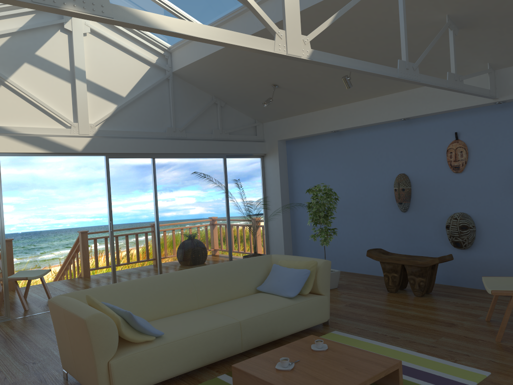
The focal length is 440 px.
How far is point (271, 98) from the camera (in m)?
6.421
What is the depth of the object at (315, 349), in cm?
322.1
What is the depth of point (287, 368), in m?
2.914
